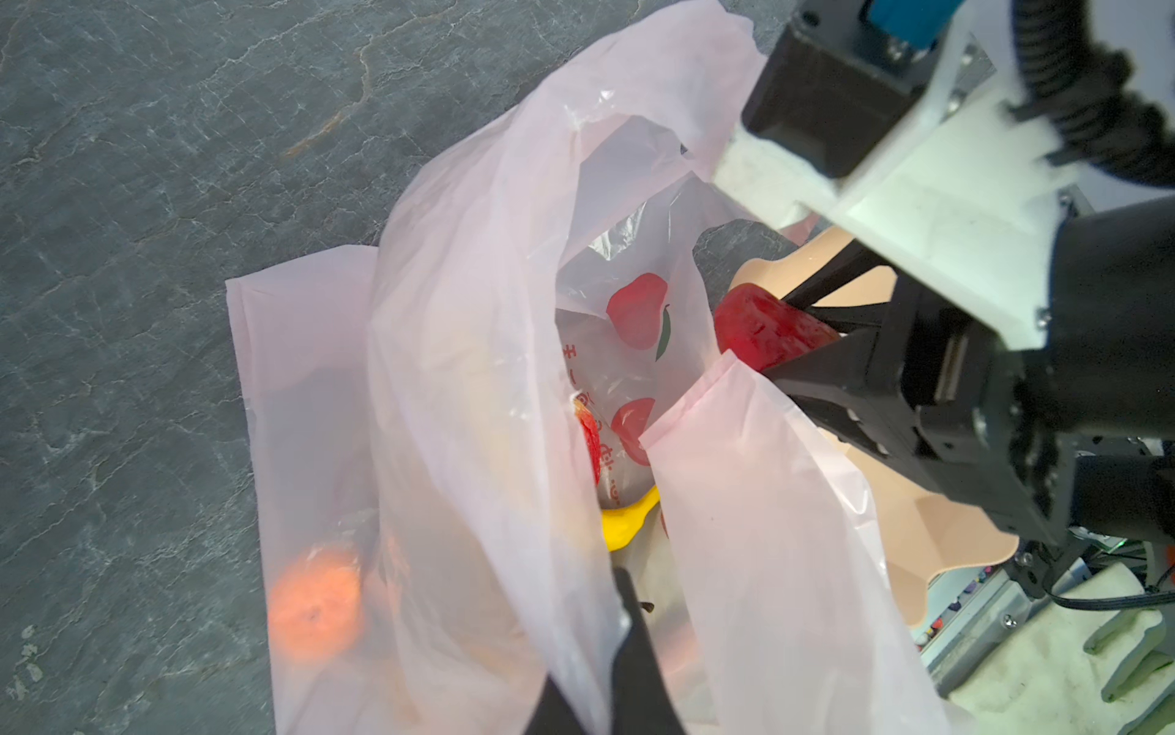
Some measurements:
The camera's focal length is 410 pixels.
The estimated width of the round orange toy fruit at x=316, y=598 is 56 millimetres.
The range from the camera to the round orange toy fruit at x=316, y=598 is 265 millimetres.
